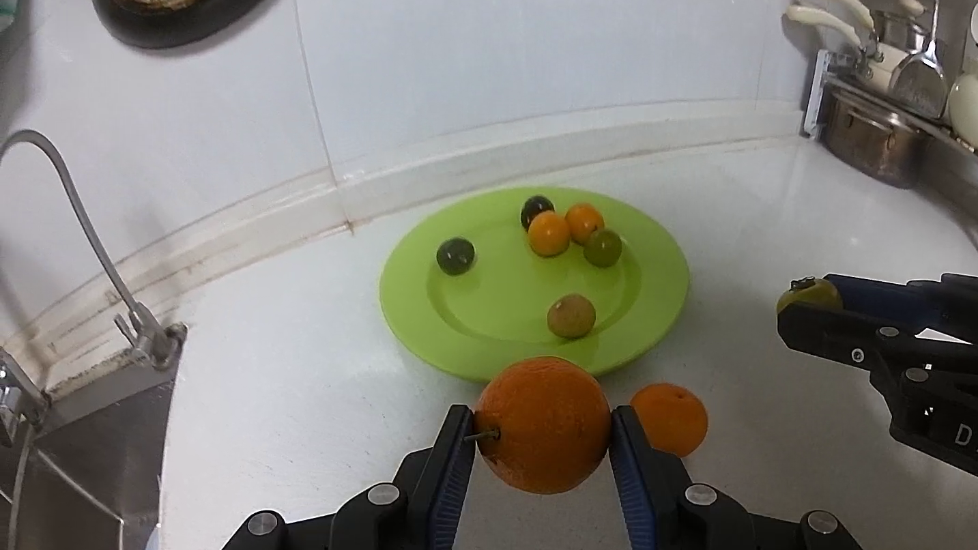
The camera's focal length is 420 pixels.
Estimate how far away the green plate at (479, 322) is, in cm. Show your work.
Actual span ≈ 21.4 cm
Opposite edges: (379, 291), (689, 274)
Span in pixels = √((689 − 379)² + (291 − 274)²) = 310 px
Distance = focal length × actual span ÷ span in pixels = 420 × 21.4 ÷ 310 = 29.0 cm
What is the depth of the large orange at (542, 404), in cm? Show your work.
Actual span ≈ 3.7 cm
Opposite edges: (542, 357), (542, 493)
Span in pixels = 493 − 357 = 136 px
Distance = focal length × actual span ÷ span in pixels = 420 × 3.7 ÷ 136 = 11.4 cm
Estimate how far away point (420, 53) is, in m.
0.318
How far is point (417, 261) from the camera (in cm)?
30.3
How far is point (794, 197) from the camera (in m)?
0.409
